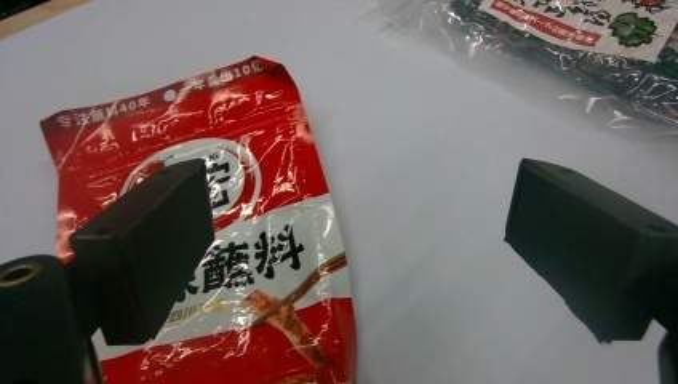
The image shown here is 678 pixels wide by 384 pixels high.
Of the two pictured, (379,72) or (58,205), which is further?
(379,72)

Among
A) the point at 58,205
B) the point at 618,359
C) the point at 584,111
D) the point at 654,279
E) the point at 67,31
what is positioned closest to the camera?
the point at 654,279

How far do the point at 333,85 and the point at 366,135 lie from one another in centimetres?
5.3

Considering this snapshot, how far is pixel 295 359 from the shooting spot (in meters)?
0.149

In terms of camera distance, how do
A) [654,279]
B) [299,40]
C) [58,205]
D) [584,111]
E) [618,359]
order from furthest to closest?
[299,40]
[584,111]
[58,205]
[618,359]
[654,279]

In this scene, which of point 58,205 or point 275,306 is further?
point 58,205

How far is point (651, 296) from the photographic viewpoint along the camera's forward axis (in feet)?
0.206

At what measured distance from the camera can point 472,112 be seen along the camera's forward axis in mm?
238

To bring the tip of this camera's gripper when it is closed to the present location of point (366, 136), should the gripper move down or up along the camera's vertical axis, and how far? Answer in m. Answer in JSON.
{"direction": "up", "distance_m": 0.032}

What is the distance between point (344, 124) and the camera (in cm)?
23.8

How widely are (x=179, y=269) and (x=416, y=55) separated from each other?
249mm

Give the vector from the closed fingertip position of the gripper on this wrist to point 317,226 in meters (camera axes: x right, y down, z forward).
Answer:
(-0.016, 0.023, 0.080)

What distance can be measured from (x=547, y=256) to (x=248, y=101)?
187mm

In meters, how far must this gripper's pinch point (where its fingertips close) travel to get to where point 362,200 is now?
0.100

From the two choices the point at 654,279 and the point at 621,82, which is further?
the point at 621,82

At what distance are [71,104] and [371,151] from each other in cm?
22.8

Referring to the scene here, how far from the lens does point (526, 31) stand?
10.03 inches

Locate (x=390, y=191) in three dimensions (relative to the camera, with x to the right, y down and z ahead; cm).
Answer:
(3.1, -0.1, 20.9)

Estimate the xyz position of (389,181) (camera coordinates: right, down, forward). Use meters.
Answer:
(0.031, -0.007, 0.212)

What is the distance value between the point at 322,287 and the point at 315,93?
0.146 meters

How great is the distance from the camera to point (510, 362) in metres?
0.160

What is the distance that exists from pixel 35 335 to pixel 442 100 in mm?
243

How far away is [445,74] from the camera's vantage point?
0.847ft

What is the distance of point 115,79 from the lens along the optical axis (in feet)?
0.891

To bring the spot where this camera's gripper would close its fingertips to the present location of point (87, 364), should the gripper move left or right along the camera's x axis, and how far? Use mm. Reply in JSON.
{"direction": "left", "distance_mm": 43}

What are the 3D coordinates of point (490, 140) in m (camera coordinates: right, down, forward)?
(0.098, -0.034, 0.225)

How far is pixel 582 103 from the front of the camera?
0.234 metres
